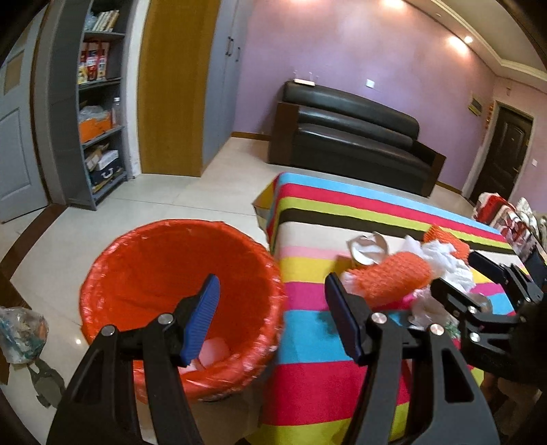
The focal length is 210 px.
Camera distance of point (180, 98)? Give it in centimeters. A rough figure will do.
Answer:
105 centimetres
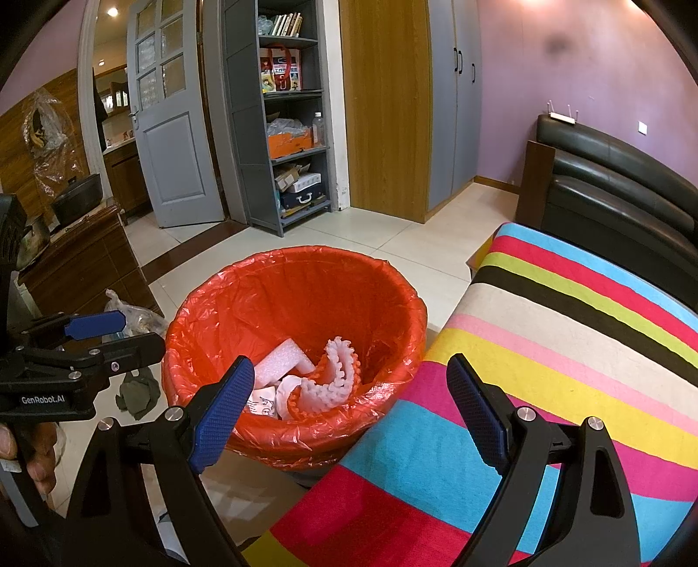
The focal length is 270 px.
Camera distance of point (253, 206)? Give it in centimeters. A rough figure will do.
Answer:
139 centimetres
